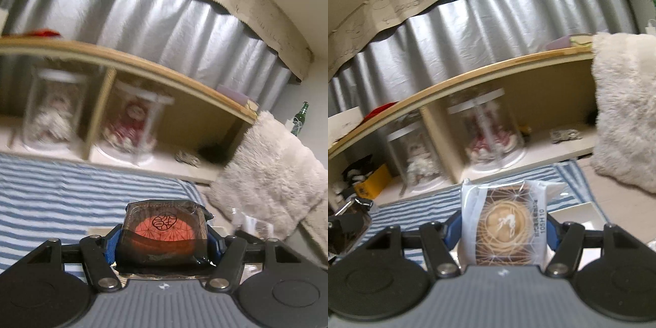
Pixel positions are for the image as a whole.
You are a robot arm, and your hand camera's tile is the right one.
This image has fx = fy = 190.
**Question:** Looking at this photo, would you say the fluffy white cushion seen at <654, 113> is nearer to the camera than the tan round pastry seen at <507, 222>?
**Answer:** Nope.

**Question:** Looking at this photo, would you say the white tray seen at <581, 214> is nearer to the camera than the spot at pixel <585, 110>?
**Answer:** Yep.

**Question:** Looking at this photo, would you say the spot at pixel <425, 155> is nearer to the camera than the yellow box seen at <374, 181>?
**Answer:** Yep.

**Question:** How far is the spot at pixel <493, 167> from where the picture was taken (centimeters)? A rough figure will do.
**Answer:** 57

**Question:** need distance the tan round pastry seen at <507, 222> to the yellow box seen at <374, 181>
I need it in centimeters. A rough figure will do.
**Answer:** 82

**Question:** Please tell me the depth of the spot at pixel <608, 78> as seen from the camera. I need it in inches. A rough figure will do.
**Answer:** 13

